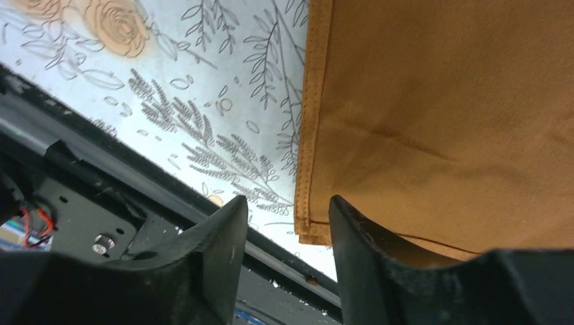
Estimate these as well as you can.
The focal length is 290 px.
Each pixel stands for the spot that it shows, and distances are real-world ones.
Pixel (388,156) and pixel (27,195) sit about 23 centimetres from each other.
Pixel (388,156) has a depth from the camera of 14 centimetres.
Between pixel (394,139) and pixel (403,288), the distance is 9 centimetres.
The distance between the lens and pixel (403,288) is 5 centimetres.
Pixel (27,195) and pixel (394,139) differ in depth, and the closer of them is pixel (394,139).
